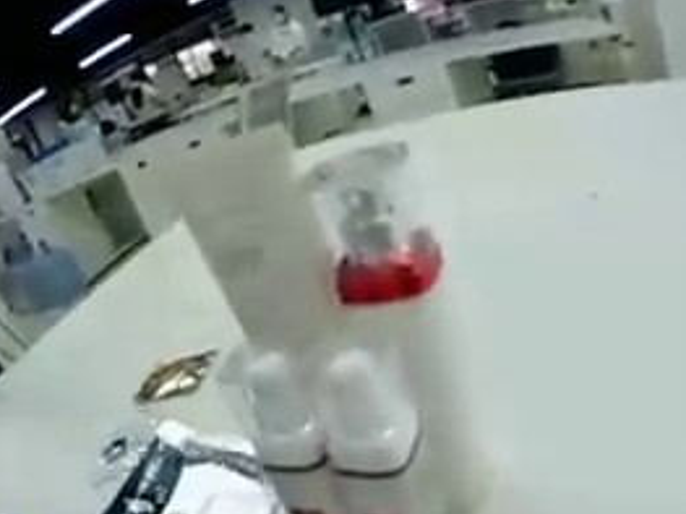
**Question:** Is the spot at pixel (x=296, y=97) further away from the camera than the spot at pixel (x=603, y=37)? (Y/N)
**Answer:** Y.

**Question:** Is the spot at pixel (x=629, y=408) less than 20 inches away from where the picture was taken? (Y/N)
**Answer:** Y.

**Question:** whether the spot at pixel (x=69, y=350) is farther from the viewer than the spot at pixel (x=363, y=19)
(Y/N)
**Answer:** N.

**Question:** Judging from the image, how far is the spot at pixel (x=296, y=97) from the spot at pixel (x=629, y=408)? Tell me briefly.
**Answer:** I'd say 100.3 inches.

